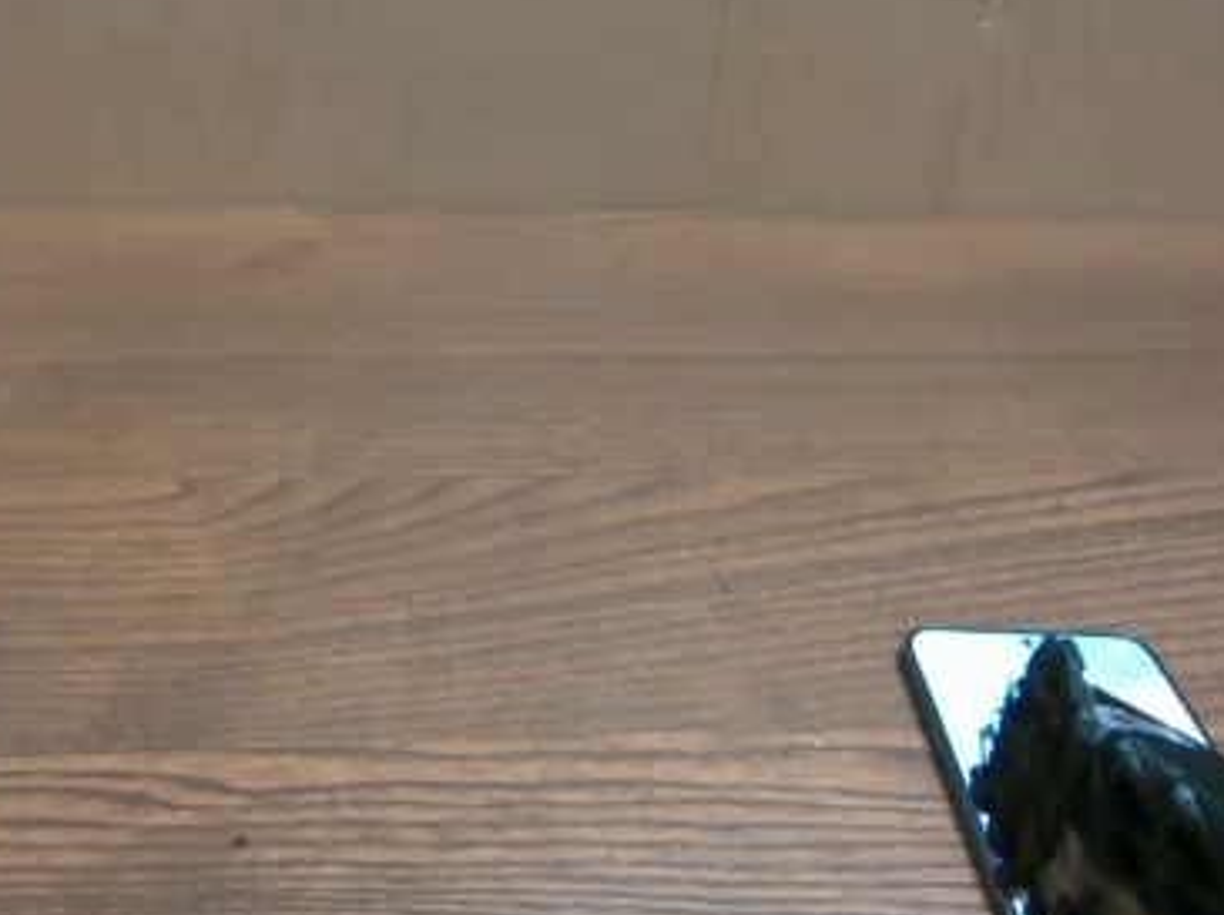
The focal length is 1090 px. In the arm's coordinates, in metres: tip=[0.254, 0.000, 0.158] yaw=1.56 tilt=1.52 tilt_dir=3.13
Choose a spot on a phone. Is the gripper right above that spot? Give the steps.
Phone: pixel (967, 665)
Where the gripper would land: below the picture
Offset right in the picture ≈ 0.148 m
Offset up in the picture ≈ 0.169 m
Picture right, in the arm's axes = (cos(yaw), sin(yaw)) = (cos(1.56), sin(1.56)) = (0.011, 1.000)
Picture up, in the arm's axes = (-sin(yaw), cos(yaw)) = (-1.000, 0.011)
Move = offset right · picture right + offset up · picture up = 0.148 · (0.011, 1.000) + 0.169 · (-1.000, 0.011) = (-0.167, 0.150) m
New position = tip + move = (0.254, 0.000) + (-0.167, 0.150) = (0.087, 0.150) m
Distance to move = √((-0.167)² + 0.150²) = 0.224 m
Lined up (within 0.02 m)? 0.224 ≥ 0.02, so no
